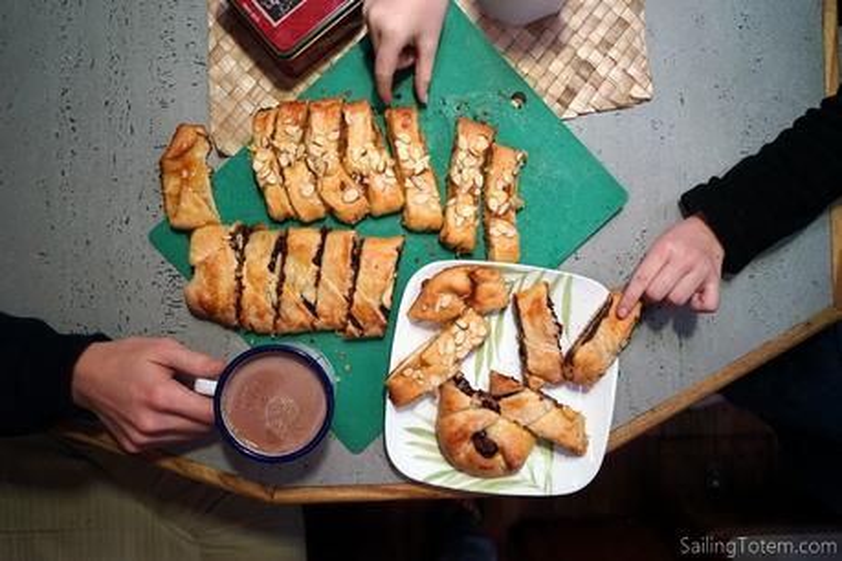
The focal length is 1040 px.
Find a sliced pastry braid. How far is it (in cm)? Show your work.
Location: (477, 433)
Opposite edges: (439, 393), (518, 470)
Span in the image = √((518 - 439)² + (470 - 393)²) = 110 px
Real span ≈ 9.5 cm
Distance from the camera = focal length · real span / span in the image = 1040 · 9.5 / 110 = 89.8 cm
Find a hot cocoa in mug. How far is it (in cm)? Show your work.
Location: (272, 402)
Opposite edges: (197, 389), (332, 406)
Span in the image = √((332 - 197)² + (406 - 389)²) = 136 px
Real span ≈ 11.4 cm
Distance from the camera = focal length · real span / span in the image = 1040 · 11.4 / 136 = 87.2 cm
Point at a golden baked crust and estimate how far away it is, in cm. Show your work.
Location: (465, 184)
Opposite edges: (457, 252), (474, 121)
Span in the image = √((474 - 457)² + (252 - 121)²) = 132 px
Real span ≈ 11.8 cm
Distance from the camera = focal length · real span / span in the image = 1040 · 11.8 / 132 = 93.0 cm
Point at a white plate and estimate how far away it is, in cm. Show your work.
Location: (505, 360)
Opposite edges: (432, 484), (591, 281)
Span in the image = √((591 - 432)² + (484 - 281)²) = 258 px
Real span ≈ 22.9 cm
Distance from the camera = focal length · real span / span in the image = 1040 · 22.9 / 258 = 92.3 cm
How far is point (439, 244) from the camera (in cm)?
95.3
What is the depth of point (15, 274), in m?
0.94
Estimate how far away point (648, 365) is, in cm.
93.6
